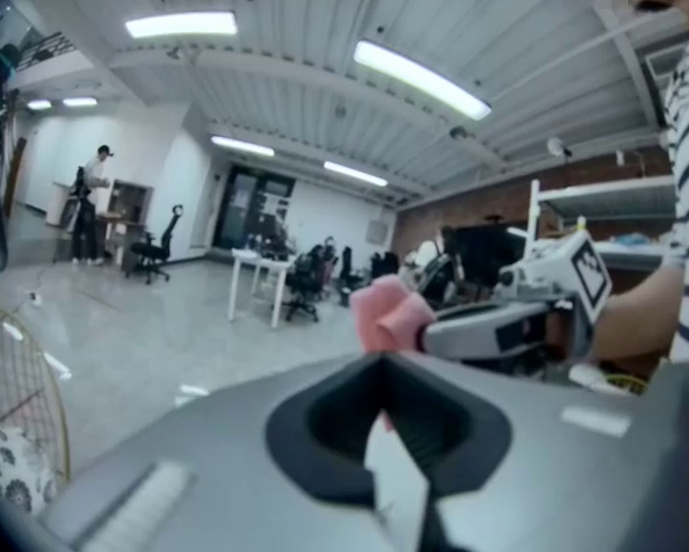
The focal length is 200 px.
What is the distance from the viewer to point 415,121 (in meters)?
1.891

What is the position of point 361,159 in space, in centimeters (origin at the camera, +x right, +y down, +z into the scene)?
(28.5, -232.2, 368.4)

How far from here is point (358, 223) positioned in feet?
17.199

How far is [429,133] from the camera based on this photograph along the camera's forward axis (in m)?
2.269

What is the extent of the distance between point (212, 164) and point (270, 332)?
13.517 ft

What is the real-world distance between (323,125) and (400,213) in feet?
10.405

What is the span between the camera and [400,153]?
3074mm

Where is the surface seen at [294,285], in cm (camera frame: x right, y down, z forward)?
(-64.8, 12.8, 271.1)

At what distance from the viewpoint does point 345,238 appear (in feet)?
17.303

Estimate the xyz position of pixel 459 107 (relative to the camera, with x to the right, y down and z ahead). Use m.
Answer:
(0.933, -1.429, 1.221)

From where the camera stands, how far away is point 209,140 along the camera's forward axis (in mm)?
3418

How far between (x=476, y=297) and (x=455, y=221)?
64.22 inches

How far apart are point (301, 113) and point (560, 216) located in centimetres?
360.4

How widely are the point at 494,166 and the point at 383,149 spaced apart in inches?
72.90

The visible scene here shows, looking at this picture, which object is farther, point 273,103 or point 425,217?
point 425,217

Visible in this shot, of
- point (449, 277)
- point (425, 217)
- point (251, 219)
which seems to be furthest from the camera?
point (251, 219)

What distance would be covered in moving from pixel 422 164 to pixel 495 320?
3.912m

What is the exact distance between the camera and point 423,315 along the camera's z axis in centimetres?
14.3

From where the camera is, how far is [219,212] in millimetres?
5028

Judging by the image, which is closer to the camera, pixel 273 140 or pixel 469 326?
pixel 469 326

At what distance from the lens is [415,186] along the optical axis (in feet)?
12.917

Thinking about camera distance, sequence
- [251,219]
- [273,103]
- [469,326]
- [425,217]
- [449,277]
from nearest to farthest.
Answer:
[469,326]
[449,277]
[273,103]
[425,217]
[251,219]
